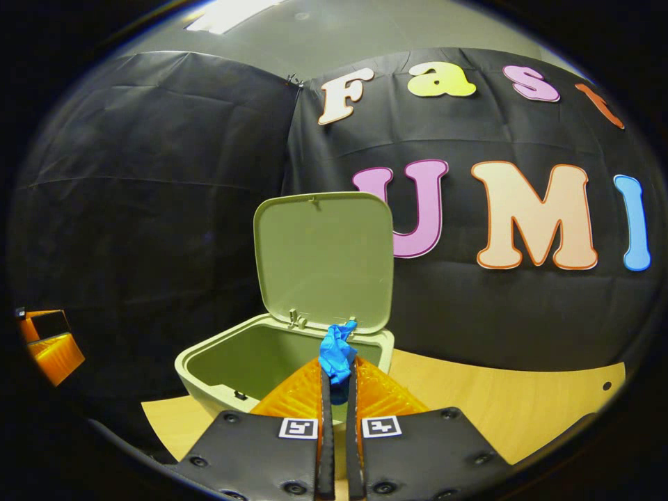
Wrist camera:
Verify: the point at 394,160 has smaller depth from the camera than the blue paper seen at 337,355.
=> nope
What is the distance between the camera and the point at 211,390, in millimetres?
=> 130 millimetres
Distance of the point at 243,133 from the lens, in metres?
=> 0.72 metres
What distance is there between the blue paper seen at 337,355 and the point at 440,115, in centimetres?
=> 73 centimetres
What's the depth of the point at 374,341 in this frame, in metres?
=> 0.25 metres
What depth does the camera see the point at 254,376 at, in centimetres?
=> 27 centimetres
